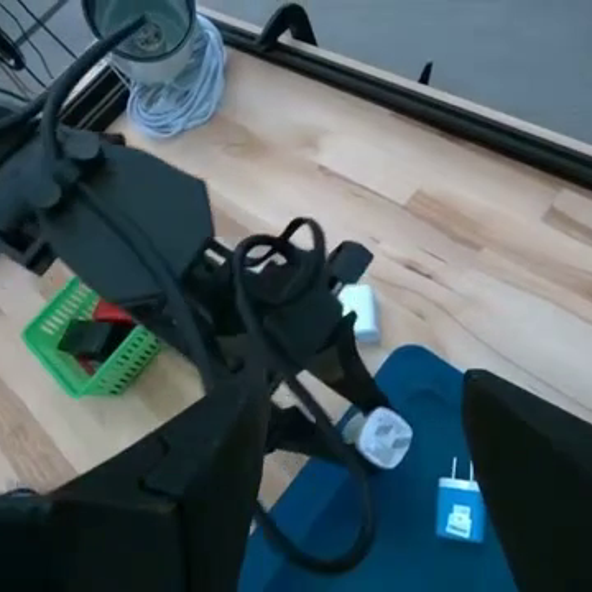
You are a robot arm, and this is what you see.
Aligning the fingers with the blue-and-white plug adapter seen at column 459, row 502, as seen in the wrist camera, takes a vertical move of 207 millimeters down.
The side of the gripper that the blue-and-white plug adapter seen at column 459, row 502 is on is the right.
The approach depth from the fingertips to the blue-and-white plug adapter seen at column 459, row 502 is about 202 millimeters.
